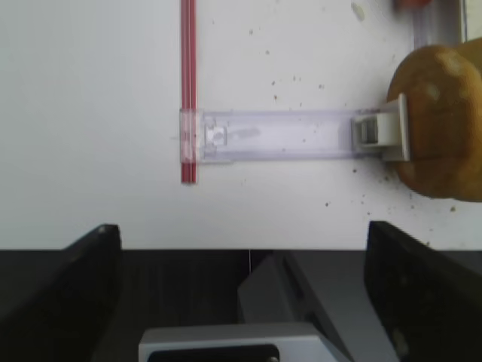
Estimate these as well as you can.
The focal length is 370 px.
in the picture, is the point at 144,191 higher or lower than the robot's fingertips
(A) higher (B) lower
A
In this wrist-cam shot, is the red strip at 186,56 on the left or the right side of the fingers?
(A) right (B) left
B
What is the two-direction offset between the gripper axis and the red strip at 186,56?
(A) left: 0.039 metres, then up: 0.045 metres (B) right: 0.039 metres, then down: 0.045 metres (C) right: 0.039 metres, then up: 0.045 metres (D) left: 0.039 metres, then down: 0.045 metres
A
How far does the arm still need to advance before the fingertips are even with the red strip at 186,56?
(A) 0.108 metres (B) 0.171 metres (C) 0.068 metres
B
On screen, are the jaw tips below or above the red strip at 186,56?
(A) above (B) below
B
